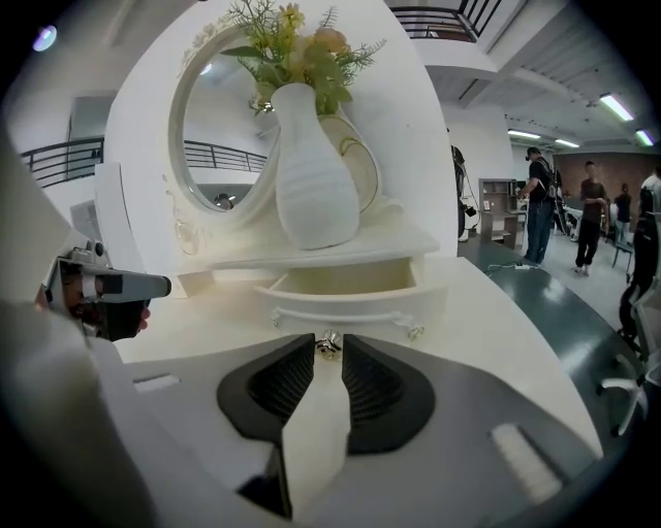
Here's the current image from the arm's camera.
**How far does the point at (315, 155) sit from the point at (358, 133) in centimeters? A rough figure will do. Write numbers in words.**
Fourteen centimetres.

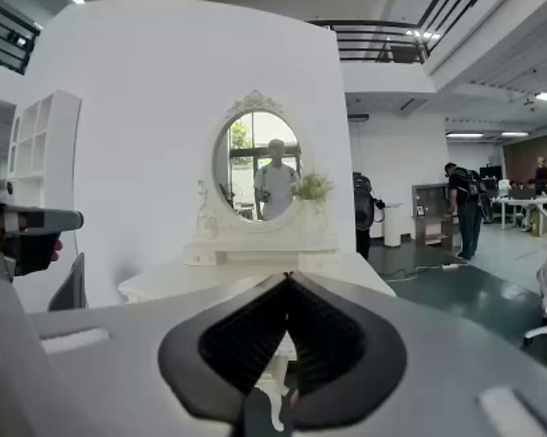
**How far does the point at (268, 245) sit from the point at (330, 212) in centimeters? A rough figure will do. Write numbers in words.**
Thirty-seven centimetres.

